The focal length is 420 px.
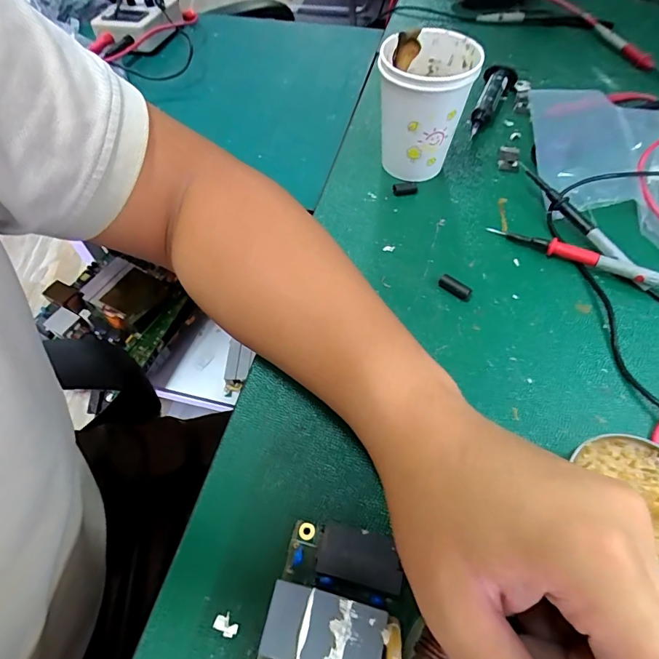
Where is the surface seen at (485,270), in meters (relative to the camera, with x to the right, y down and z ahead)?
(0.114, -0.043, 0.308)

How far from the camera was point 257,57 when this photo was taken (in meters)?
0.498

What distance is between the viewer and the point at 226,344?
0.960 meters

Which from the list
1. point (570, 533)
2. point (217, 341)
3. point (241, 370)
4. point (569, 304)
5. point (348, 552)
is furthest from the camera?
point (217, 341)

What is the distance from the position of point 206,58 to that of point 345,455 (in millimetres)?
487

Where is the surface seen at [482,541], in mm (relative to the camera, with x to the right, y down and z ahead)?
(50, 69, 137)

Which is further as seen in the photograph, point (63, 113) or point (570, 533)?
point (63, 113)

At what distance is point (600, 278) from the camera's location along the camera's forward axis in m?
0.301

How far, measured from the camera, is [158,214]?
0.860 feet

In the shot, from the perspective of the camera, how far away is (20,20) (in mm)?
198

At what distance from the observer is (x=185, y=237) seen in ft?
0.838

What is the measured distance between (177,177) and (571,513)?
0.253 meters

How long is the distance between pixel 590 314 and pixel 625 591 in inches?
8.37

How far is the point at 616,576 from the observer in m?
0.115

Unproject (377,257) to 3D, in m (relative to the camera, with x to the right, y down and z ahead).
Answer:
(0.037, -0.055, 0.320)

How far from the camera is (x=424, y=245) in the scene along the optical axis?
320 millimetres

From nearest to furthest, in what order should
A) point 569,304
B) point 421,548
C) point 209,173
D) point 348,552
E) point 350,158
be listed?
point 421,548 < point 348,552 < point 209,173 < point 569,304 < point 350,158

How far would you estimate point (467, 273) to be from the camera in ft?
1.006

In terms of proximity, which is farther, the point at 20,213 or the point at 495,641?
the point at 20,213

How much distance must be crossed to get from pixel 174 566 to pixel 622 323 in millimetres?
308

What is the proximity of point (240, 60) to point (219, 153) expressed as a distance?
30.1cm

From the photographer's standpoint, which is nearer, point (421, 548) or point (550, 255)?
point (421, 548)

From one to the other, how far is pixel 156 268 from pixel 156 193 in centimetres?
66.4
